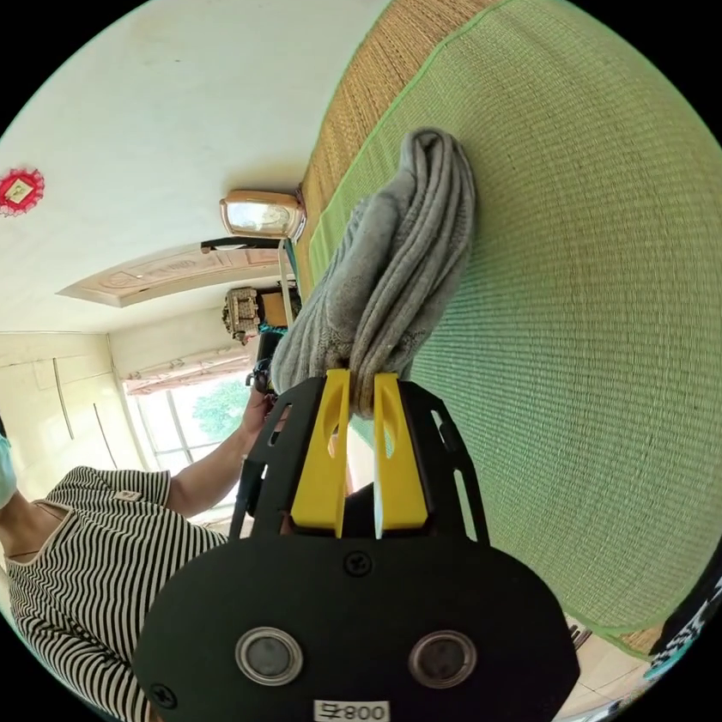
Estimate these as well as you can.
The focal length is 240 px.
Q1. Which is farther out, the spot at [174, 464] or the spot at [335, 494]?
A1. Of the pair the spot at [174, 464] and the spot at [335, 494], the one farther out is the spot at [174, 464].

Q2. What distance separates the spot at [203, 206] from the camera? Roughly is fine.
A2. From where the picture was taken, the spot at [203, 206] is about 75 cm away.

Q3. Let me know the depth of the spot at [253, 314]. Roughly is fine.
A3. As far as I can tell, the spot at [253, 314] is 224 cm from the camera.

